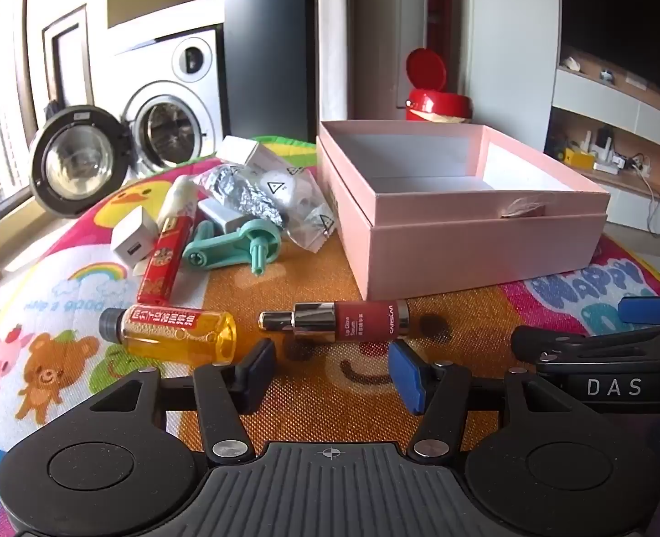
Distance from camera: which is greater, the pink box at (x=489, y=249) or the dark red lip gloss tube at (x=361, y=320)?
pink box

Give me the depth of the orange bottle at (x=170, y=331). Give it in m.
0.151

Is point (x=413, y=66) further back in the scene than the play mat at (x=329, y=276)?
yes

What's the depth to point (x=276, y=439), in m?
0.132

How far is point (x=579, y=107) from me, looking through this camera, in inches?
48.0

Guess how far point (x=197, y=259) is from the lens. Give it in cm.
22.7

